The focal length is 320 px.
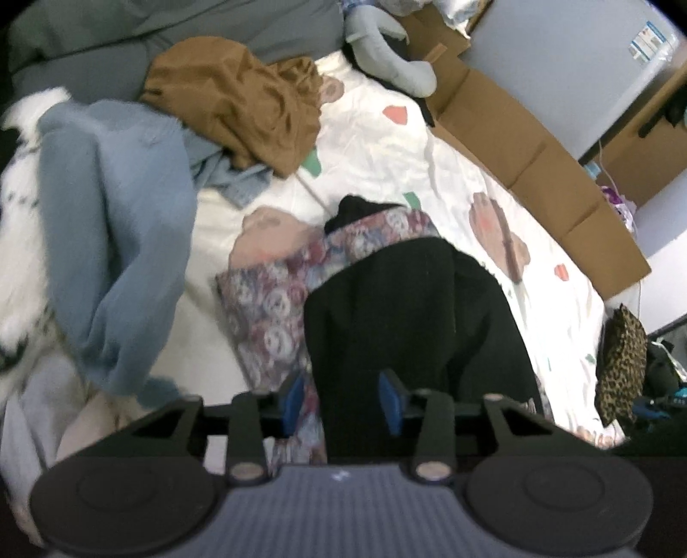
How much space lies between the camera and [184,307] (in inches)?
14.37

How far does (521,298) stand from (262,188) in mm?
544

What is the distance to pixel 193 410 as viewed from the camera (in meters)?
0.088

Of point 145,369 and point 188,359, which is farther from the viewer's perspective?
point 188,359

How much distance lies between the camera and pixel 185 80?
0.352m

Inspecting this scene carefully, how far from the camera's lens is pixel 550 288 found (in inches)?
25.41

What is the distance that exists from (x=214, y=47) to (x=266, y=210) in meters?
0.327

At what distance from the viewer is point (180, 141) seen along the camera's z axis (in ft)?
0.988

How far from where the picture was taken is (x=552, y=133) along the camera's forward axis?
65.0 centimetres

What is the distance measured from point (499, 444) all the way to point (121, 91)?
605mm

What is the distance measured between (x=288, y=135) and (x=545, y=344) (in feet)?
2.148

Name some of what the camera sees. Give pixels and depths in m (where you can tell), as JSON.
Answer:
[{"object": "light blue garment", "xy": [112, 232], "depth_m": 0.213}, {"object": "brown garment", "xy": [241, 99]}, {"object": "white patterned bedsheet", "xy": [387, 146], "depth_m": 0.635}, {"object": "grey neck pillow", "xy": [387, 65], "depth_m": 0.616}]

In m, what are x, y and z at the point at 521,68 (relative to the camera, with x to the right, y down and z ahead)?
(0.504, -0.651, 0.591)

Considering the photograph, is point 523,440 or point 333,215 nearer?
point 523,440

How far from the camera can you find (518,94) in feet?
2.124

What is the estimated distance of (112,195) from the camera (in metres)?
0.197

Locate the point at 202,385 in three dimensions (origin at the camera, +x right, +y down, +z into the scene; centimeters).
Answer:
(-16.6, 10.3, 33.7)

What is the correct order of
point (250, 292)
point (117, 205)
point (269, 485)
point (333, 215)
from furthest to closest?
1. point (333, 215)
2. point (250, 292)
3. point (117, 205)
4. point (269, 485)
